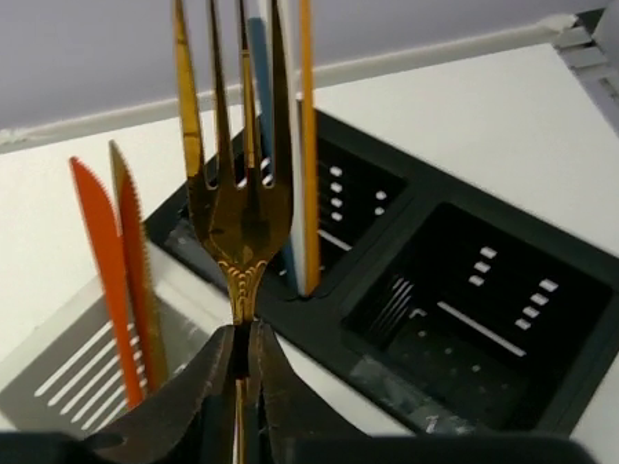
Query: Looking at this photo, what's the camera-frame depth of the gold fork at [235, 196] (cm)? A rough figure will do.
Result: 14 centimetres.
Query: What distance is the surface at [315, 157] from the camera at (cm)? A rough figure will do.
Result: 27 centimetres.
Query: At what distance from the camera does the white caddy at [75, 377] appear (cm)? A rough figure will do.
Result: 22 centimetres.
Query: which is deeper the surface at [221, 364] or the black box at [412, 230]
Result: The black box at [412, 230].
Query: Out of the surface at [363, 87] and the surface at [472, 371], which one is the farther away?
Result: The surface at [363, 87].
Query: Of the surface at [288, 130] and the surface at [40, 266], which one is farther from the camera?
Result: The surface at [40, 266].
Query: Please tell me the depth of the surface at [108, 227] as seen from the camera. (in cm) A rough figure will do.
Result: 21 centimetres.
